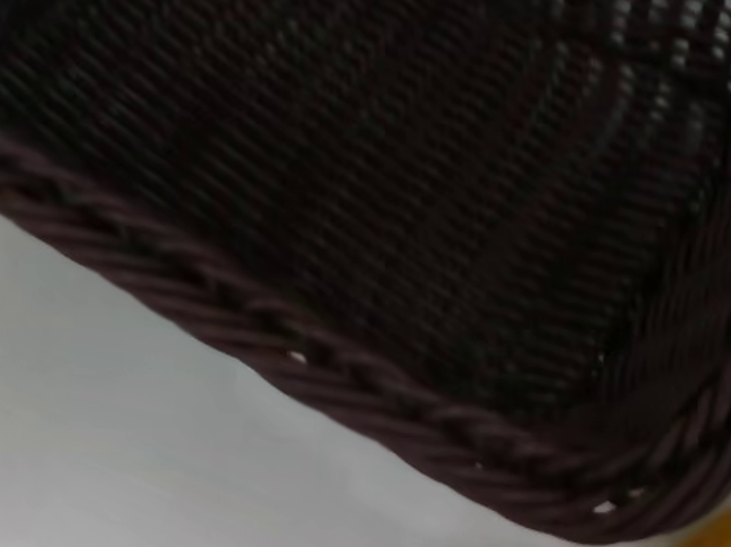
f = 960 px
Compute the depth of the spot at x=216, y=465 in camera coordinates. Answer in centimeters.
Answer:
About 30.4 centimetres.
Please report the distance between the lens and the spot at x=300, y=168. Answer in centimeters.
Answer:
Close to 33.7 centimetres.
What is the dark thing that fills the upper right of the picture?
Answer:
It is a dark woven basket with a braided rim.
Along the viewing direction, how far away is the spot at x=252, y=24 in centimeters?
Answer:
The camera is 36.4 centimetres from the spot at x=252, y=24.
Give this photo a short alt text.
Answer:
Close-up of an empty-looking dark woven basket over a pale surface
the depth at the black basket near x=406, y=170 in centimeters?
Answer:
Its depth is about 33.7 centimetres.
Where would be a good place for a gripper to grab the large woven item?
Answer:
By its thick braided rim.
